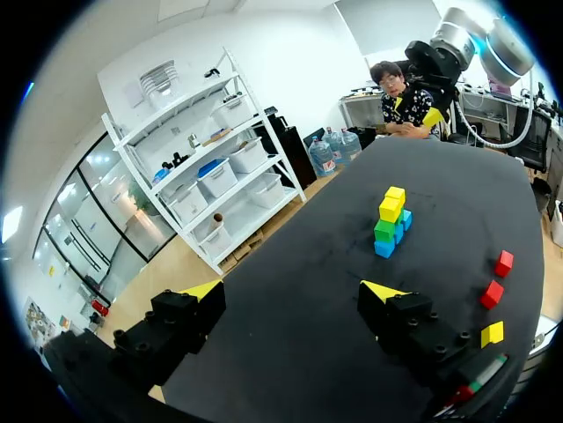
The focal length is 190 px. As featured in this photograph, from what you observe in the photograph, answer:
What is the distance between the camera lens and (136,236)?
2.289m

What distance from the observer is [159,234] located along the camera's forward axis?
2.558m

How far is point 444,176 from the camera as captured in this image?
375 millimetres

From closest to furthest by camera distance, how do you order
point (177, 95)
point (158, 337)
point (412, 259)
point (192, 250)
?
point (158, 337) < point (412, 259) < point (177, 95) < point (192, 250)

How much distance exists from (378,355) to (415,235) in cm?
23.7

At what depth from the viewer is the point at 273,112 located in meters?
1.752

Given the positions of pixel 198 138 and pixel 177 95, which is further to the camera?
pixel 198 138

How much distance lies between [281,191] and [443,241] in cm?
158.2

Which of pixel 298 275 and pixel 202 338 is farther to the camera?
pixel 298 275

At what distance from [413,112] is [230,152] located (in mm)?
1655

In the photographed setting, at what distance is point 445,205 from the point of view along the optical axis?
1.032ft

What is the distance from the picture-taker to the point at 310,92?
2061 mm

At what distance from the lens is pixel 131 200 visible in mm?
2105

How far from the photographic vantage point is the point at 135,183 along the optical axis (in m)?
2.068

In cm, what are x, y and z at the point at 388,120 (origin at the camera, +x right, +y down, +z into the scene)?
(70.1, -67.8, 106.0)

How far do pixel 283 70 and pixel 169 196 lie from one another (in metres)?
1.967

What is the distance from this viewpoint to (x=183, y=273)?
1.795 m

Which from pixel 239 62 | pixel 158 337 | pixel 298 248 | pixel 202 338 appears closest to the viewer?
pixel 158 337

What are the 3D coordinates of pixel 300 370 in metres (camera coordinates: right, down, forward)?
(0.016, 0.239, 0.212)

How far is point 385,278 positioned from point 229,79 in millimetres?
1675

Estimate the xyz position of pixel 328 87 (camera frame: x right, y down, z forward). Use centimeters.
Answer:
(54.9, -182.3, 215.0)

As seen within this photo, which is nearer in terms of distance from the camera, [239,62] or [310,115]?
[239,62]

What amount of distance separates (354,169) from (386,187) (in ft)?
0.542
